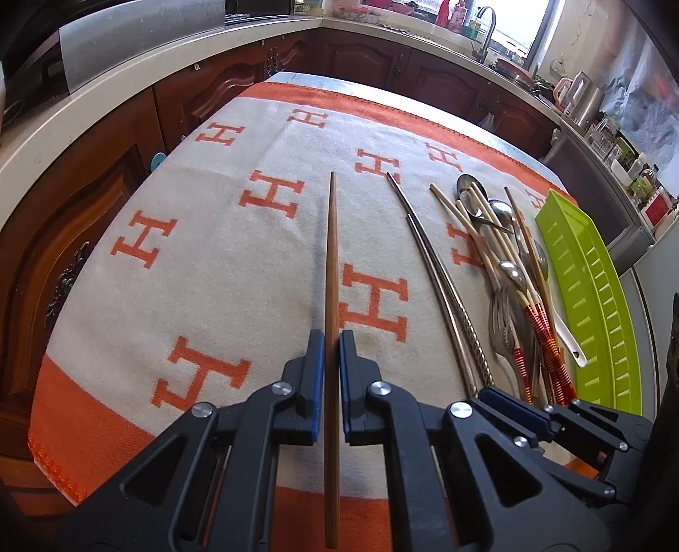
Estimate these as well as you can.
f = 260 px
From where the picture was taken, point (361, 388) is about 8 cm away.
Between point (413, 126) and point (523, 346), the one more in the foreground is point (523, 346).
A string stretched from point (413, 126) to point (494, 114) would measure 84 cm.
